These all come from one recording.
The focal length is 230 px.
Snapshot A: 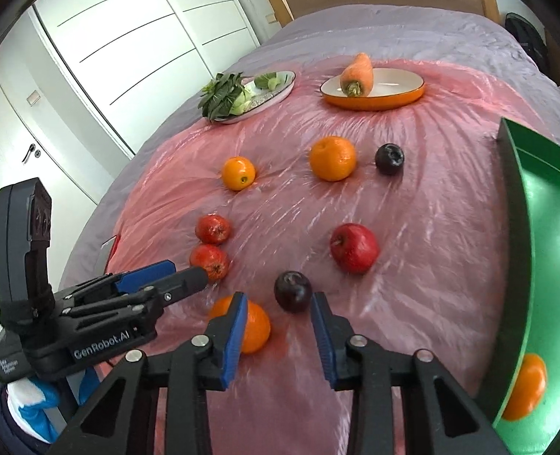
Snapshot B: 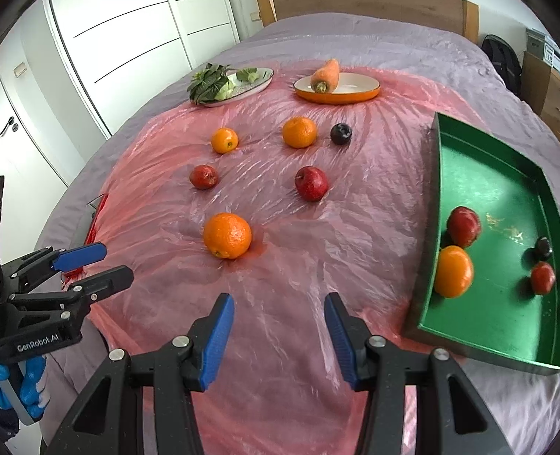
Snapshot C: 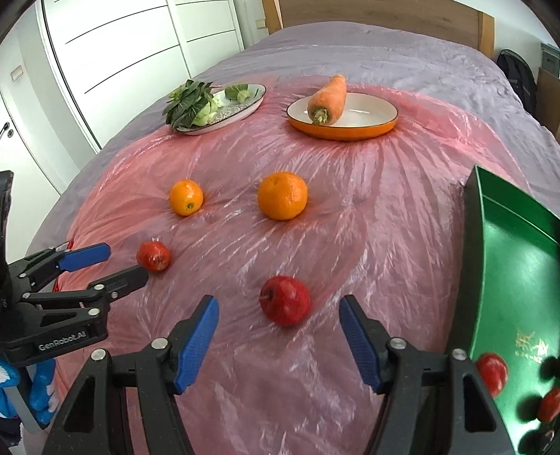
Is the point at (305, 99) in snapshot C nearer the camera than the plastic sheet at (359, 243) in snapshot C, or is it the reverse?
The plastic sheet at (359, 243) in snapshot C
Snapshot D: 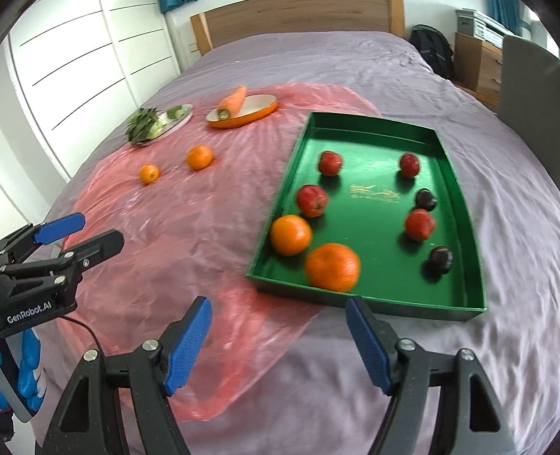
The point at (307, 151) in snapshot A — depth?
241 millimeters
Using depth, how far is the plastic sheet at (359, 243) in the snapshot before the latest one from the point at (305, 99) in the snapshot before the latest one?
297 millimeters
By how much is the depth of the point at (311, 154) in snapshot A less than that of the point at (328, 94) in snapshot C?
70 millimeters
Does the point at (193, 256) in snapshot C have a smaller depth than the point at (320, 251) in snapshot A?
No
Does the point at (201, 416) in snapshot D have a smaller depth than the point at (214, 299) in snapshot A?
Yes
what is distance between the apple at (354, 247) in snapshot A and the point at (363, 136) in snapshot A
147 millimeters
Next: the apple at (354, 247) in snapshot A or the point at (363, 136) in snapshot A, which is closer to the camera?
The apple at (354, 247) in snapshot A
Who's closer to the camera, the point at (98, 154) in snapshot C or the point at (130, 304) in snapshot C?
The point at (130, 304) in snapshot C
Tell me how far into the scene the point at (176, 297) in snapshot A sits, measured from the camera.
134 millimeters
